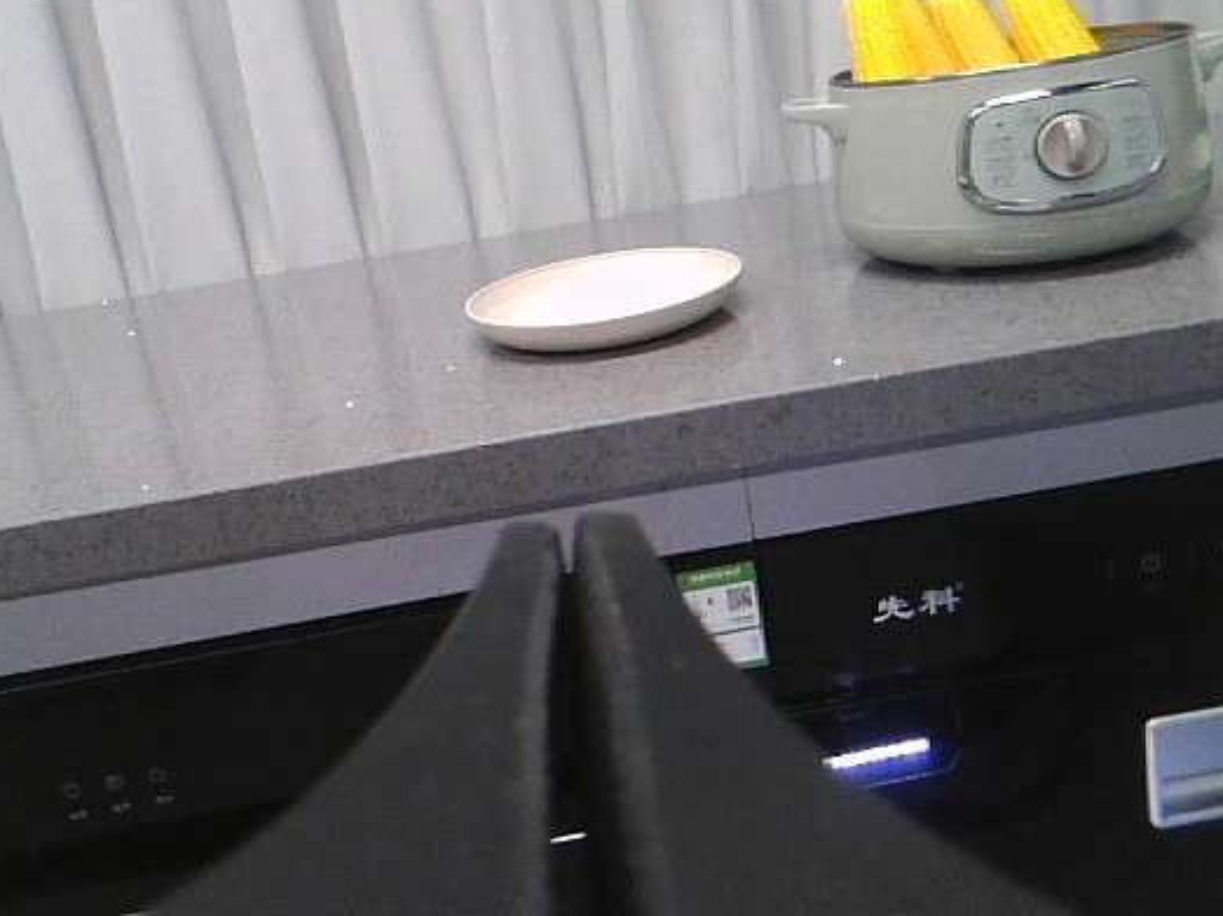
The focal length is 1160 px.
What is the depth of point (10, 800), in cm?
66.5
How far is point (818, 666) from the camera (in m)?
0.694
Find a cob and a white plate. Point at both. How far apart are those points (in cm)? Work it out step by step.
Cob: pixel (1048, 26), depth ~ 86.8 cm
White plate: pixel (617, 294), depth ~ 86.2 cm
Gap across the image ~ 37.7 cm
Depth gap = 86.8 - 86.2 = 0.6 cm
Total distance = sqrt(gap across the image**2 + depth gap**2) = sqrt(37.7**2 + 0.6**2) = 37.7 cm
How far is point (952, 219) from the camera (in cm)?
78.0
